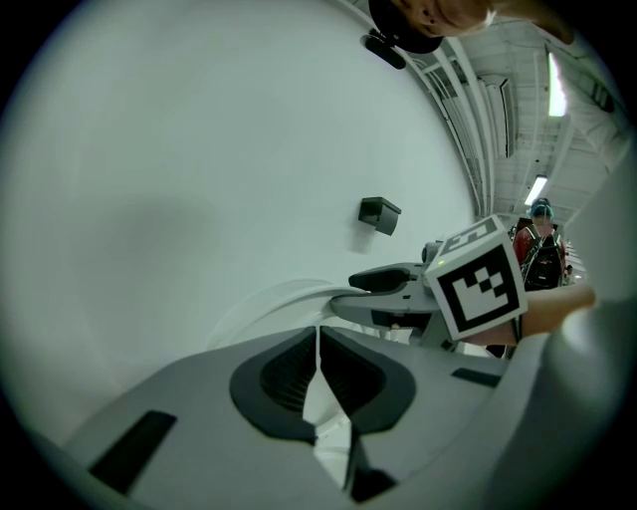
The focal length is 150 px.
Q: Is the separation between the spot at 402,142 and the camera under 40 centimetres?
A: No.
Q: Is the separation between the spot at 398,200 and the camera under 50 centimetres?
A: No.
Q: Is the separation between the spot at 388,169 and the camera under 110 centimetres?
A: Yes.
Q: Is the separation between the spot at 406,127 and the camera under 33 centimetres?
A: No.
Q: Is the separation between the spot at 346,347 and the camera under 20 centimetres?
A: Yes.
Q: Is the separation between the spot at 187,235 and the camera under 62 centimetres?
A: Yes.
